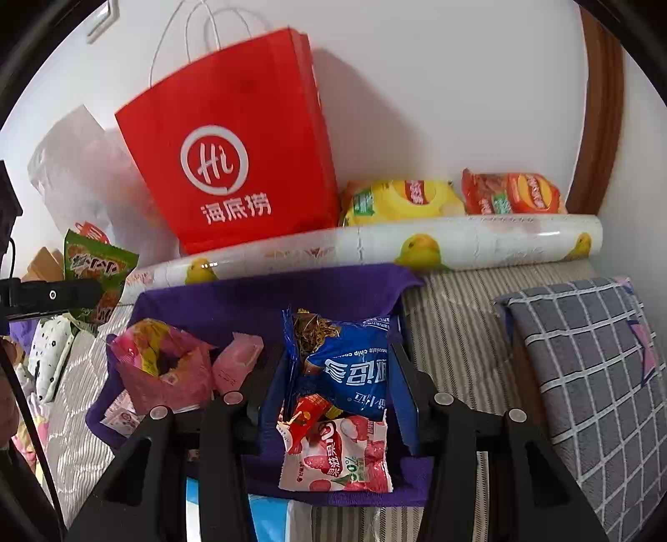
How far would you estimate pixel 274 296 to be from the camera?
0.876 ft

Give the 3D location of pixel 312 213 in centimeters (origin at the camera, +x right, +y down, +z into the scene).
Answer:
(-3.0, -8.0, 28.2)

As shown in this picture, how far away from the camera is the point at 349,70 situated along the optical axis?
0.246m

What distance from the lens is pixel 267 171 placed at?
0.791 feet

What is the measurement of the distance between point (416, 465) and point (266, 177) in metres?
0.283

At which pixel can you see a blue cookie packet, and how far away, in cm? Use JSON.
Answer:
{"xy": [346, 371], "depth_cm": 10.5}

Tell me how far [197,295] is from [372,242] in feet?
0.692

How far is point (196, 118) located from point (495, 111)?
0.389m

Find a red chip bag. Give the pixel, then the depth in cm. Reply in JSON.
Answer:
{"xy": [513, 194], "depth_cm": 29.0}

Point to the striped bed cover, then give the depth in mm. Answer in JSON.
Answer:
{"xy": [459, 317], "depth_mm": 239}

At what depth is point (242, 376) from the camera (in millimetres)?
198

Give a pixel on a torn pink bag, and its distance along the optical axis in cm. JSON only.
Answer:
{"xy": [167, 367], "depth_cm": 19.2}

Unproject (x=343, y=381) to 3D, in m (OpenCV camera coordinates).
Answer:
(0.002, 0.041, 0.104)

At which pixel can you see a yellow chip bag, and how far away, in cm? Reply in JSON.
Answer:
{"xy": [400, 200], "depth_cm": 30.4}

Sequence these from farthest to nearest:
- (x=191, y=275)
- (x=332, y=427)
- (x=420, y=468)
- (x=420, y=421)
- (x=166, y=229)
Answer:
(x=166, y=229) > (x=191, y=275) > (x=332, y=427) > (x=420, y=468) > (x=420, y=421)

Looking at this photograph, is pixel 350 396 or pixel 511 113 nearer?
pixel 350 396

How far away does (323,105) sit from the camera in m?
0.285

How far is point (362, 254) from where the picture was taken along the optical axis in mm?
252

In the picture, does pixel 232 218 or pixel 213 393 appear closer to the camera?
pixel 213 393

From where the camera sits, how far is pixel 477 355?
0.208 metres

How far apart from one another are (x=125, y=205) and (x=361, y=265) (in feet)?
1.093

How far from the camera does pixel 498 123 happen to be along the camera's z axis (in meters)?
0.273

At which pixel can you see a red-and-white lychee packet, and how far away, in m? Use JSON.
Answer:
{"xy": [338, 455], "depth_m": 0.141}
